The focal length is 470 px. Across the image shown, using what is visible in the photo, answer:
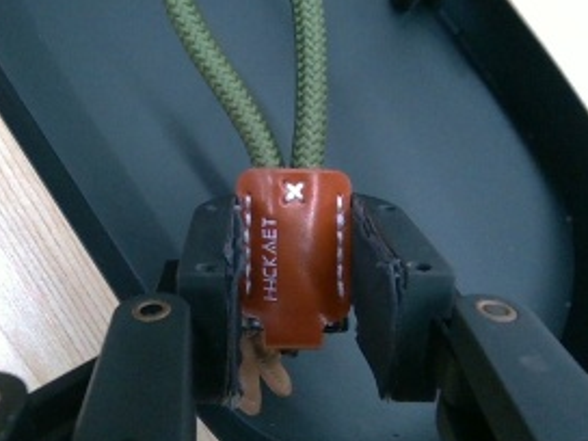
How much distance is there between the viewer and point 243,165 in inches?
6.72

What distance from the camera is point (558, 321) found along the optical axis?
17.7 centimetres

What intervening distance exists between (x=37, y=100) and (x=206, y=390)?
0.455 feet

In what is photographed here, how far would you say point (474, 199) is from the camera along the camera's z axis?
0.177 metres

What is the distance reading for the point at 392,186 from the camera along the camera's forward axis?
0.175 metres

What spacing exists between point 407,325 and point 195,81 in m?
0.129

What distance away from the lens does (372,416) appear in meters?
0.169

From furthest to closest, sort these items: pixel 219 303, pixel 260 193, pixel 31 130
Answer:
pixel 31 130 > pixel 260 193 > pixel 219 303

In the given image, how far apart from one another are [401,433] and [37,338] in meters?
0.132

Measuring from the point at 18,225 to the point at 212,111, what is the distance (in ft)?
0.268

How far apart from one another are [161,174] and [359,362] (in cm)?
9.8

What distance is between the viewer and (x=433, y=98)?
0.586 ft

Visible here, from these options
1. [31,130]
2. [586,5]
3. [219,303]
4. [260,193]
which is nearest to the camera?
[219,303]

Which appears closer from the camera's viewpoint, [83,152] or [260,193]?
[260,193]

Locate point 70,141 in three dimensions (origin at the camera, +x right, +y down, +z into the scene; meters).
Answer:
(-0.082, -0.029, 0.165)

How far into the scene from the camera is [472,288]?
175 mm

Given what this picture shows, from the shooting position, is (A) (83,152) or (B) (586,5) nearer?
(A) (83,152)

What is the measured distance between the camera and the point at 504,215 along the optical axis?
178 millimetres

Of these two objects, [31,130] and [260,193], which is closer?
[260,193]

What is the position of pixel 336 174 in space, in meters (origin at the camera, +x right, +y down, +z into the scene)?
(0.008, -0.010, 0.097)

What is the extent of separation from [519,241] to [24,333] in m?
0.181

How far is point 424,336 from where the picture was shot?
78mm

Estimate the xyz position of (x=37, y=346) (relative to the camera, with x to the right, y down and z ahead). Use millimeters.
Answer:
(-90, 45, 160)
